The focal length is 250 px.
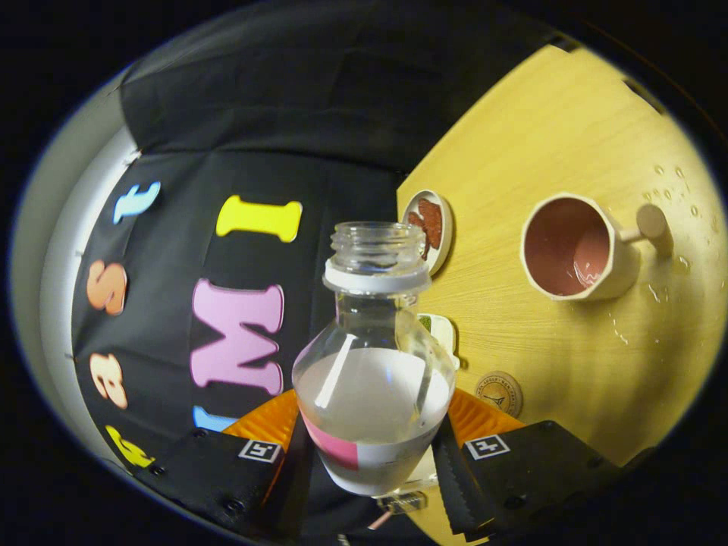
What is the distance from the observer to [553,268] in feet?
0.59

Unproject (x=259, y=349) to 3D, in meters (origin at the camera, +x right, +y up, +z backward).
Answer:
(-0.291, -0.240, -0.614)

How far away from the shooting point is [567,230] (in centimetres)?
16.9

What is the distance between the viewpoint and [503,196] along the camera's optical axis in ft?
1.04

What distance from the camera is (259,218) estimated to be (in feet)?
2.50

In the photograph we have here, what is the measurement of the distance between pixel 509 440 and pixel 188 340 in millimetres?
792

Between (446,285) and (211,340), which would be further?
(211,340)

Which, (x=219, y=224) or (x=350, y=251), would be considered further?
(x=219, y=224)

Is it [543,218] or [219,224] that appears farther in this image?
[219,224]

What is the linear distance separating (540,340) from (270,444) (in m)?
0.29

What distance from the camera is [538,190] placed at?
25.0 cm

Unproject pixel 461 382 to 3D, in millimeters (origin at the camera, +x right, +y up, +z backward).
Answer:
(159, -206, -349)

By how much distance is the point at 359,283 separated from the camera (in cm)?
7.4

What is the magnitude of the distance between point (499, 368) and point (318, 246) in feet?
2.07

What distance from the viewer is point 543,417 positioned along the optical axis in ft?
0.60

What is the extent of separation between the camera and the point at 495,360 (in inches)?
11.60

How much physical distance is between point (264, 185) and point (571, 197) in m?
0.92

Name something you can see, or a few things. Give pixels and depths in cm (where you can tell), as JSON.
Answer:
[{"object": "counter", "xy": [566, 136]}, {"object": "bottle", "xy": [371, 380], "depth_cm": 7.6}]
